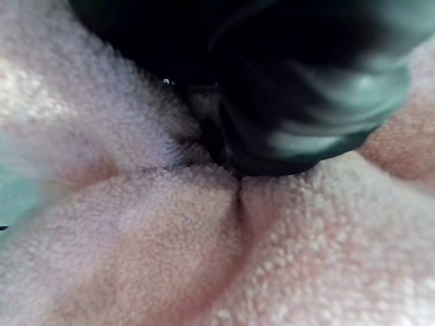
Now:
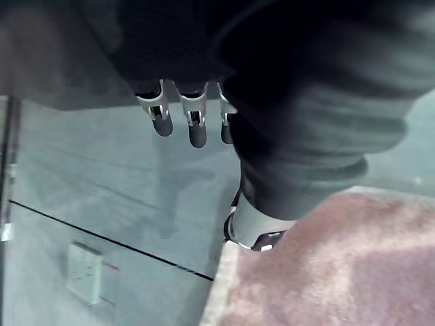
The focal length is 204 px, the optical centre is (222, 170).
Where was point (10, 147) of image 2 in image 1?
out of view
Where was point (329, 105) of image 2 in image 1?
moved
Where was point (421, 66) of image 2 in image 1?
moved
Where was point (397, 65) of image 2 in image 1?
moved
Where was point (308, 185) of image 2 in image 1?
moved
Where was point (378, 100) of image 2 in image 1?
moved
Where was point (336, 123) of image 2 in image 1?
moved
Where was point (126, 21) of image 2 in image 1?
moved
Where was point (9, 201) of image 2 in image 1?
out of view
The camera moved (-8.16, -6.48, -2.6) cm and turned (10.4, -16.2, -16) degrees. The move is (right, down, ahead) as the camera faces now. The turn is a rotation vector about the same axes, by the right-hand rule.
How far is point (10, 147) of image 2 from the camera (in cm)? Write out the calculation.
Same point in image 1: out of view, so can't triangulate
Depth ≈ 45.6 cm
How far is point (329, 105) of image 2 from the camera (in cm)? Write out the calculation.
Same point in image 1: it moved, so can't triangulate
Depth ≈ 5.3 cm
